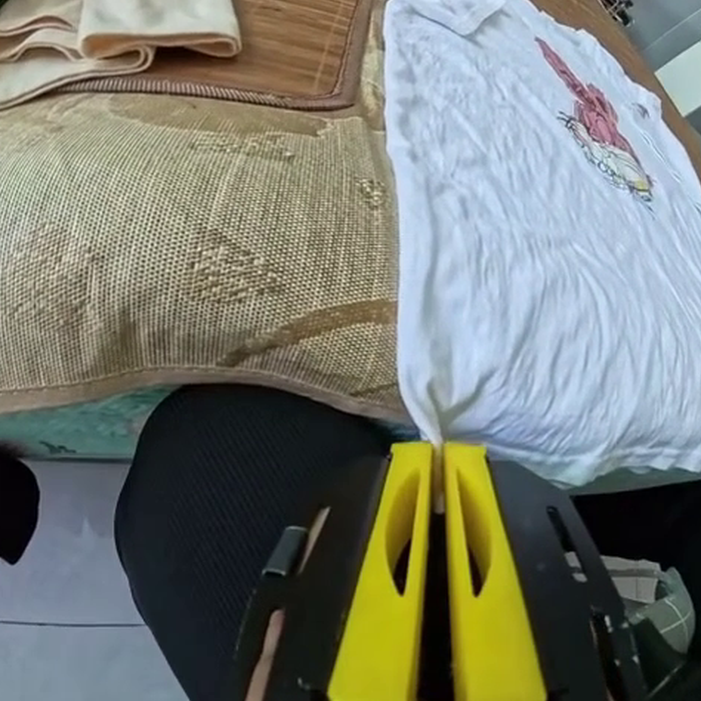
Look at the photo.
<question>depth check: the spot at (398, 173) vs the spot at (227, 503), which is farther</question>
<answer>The spot at (398, 173).</answer>
<question>What is the depth value of the spot at (218, 176)?</question>
<answer>0.158 m.</answer>
<question>The spot at (420, 247) — depth?</question>
<answer>0.176 m.</answer>
<question>From where this photo was taken, how far away is the spot at (139, 549)?</question>
<answer>0.164 m.</answer>
